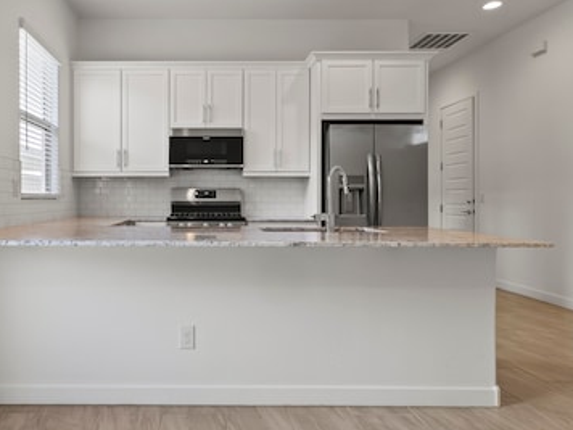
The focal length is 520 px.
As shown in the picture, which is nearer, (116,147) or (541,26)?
(116,147)

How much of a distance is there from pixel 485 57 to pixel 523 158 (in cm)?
143

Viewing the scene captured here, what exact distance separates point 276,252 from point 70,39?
10.5 feet

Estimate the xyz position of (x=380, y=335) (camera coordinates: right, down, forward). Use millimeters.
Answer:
(454, 604, 2713)

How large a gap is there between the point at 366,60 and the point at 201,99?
1.51 meters

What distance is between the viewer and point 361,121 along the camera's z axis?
4801 millimetres

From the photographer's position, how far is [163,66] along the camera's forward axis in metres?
4.63

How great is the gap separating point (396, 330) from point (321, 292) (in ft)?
1.40

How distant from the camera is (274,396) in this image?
261 centimetres

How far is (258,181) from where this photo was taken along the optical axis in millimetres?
5081

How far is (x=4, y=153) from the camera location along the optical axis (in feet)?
9.72

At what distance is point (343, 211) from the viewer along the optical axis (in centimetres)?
463

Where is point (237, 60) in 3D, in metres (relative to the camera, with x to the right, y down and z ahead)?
(-0.49, -1.50, 4.99)

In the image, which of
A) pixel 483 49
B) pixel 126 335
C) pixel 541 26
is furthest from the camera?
pixel 483 49

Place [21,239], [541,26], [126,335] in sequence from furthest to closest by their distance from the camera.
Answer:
[541,26] → [126,335] → [21,239]

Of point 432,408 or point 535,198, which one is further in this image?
point 535,198

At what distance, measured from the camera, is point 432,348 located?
2751 millimetres

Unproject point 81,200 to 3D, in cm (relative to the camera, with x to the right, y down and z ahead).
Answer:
(-201, -14, 481)

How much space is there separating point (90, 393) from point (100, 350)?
22 cm

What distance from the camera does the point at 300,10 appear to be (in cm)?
487

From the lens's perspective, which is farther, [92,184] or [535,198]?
[535,198]

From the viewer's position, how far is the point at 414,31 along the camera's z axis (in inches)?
222

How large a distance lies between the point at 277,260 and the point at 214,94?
2577 mm
